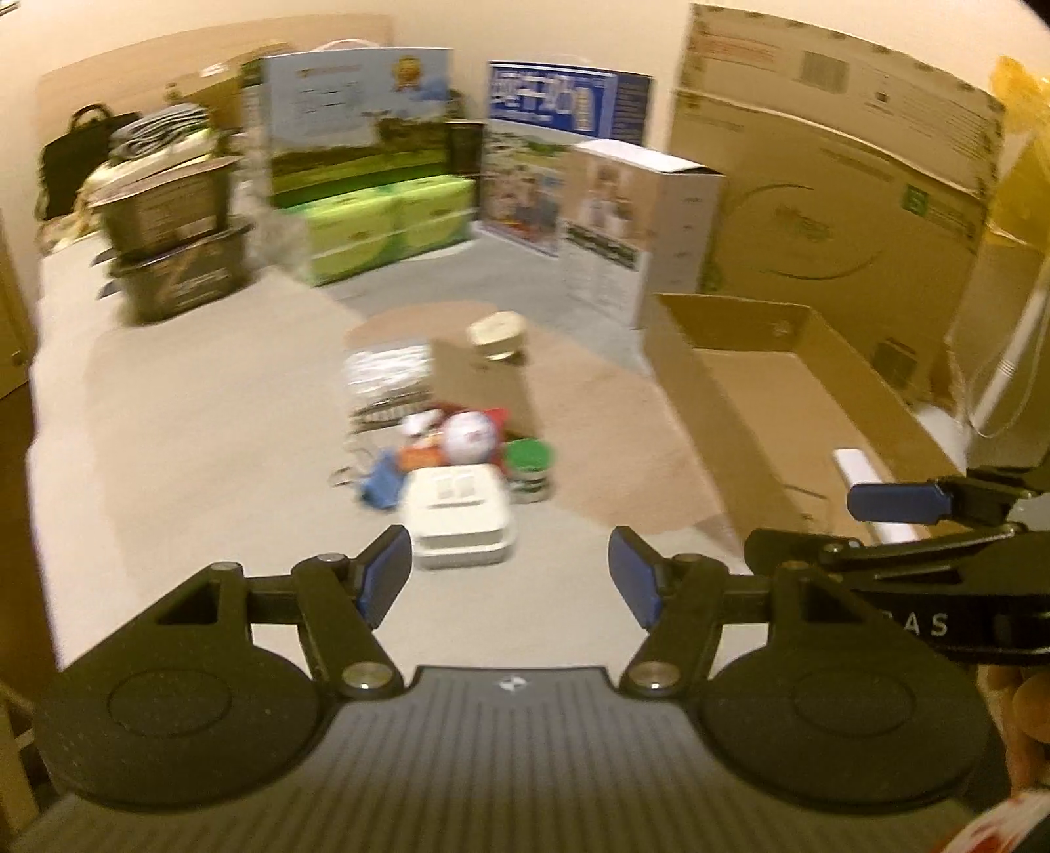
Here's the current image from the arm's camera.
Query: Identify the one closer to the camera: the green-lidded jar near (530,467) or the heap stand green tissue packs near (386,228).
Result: the green-lidded jar
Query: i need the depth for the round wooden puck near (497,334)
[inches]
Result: 16.8 in
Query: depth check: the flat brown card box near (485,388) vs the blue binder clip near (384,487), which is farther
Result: the flat brown card box
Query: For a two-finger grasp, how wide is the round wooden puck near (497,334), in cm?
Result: 5.0 cm
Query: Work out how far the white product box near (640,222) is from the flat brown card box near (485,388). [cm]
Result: 24.2 cm
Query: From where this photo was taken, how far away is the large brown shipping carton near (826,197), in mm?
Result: 408 mm
